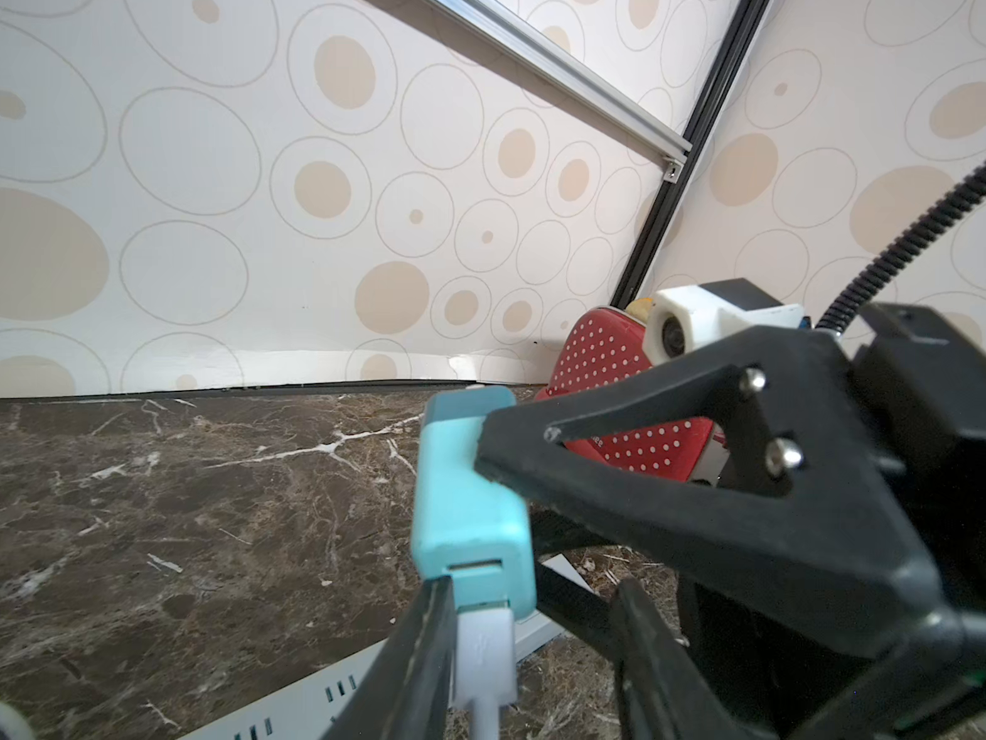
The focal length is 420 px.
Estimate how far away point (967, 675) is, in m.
0.066
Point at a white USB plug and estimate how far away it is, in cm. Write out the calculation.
Location: (485, 658)
Opposite edges: (455, 675), (516, 673)
Size in pixels = √((516 - 455)² + (675 - 673)²) = 61 px
Real size ≈ 1.3 cm
Distance from the camera = focal length × real size / size in pixels = 420 × 1.3 / 61 = 9.0 cm
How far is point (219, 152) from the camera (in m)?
0.402
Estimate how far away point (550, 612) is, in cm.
11.7
